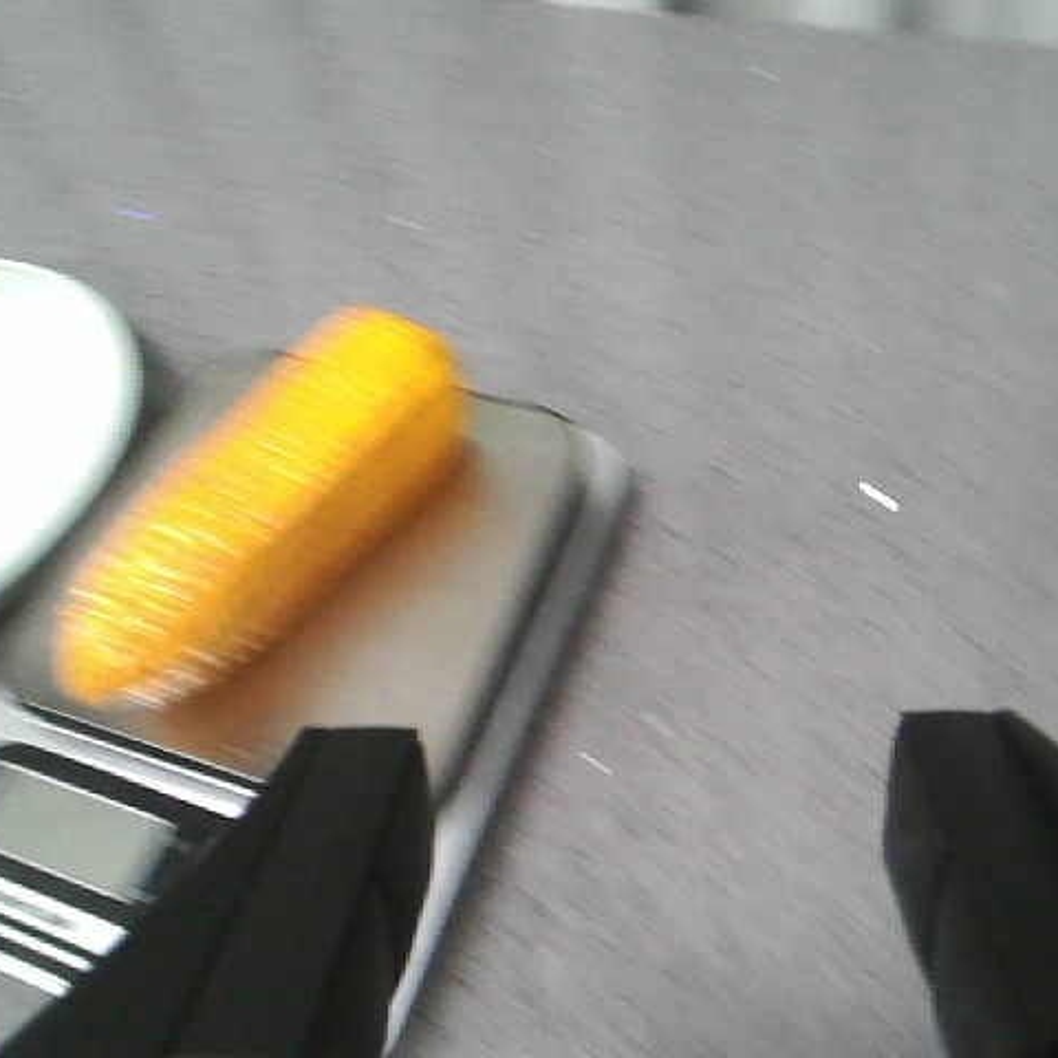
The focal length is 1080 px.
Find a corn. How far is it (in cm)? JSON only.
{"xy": [265, 508], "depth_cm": 28.7}
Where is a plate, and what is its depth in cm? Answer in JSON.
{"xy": [12, 419], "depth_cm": 40.8}
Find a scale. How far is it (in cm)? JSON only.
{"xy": [486, 596], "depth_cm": 30.9}
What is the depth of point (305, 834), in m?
0.09
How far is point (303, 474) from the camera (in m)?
0.29
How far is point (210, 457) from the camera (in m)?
0.29
